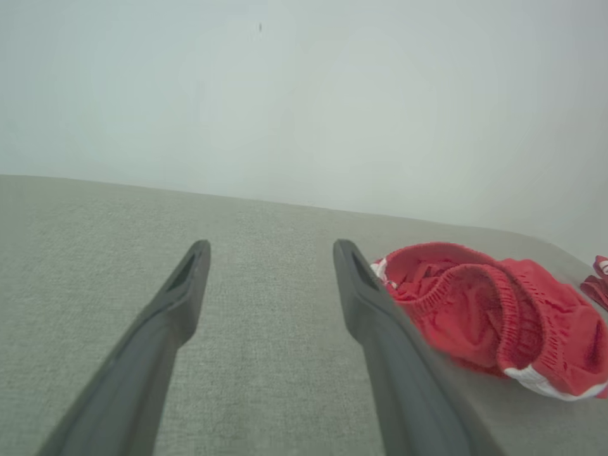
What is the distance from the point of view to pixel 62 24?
43.9 cm

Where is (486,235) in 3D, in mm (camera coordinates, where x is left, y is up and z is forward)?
(-335, -16, 600)

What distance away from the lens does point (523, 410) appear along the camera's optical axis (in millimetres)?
240

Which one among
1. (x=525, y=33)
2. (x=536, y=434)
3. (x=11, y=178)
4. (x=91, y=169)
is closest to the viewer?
(x=536, y=434)

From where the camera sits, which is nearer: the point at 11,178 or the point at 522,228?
the point at 11,178

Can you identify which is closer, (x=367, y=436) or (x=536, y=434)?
(x=367, y=436)

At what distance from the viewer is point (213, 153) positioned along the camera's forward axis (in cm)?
58.2

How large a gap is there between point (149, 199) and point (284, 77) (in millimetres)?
334

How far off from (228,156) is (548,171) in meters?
0.753

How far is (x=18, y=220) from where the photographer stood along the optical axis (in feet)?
0.901

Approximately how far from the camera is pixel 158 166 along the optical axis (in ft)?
1.856

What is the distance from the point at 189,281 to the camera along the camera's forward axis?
0.280 feet

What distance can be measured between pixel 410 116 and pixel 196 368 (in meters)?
0.620

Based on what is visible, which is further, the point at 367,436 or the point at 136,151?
the point at 136,151

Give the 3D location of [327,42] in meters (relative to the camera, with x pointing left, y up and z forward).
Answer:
(-0.040, 0.323, 0.549)

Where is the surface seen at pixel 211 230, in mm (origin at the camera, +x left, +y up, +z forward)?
(104, -3, 339)

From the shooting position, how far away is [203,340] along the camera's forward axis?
20.9 centimetres

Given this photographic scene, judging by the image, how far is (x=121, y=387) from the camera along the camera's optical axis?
2.19 inches

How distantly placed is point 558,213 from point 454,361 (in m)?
0.819

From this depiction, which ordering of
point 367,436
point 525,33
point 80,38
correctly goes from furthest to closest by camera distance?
point 525,33 → point 80,38 → point 367,436

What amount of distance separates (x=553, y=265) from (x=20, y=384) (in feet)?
2.290

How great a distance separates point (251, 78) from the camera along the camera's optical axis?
54.2 cm

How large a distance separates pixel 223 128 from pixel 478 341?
1.671 ft
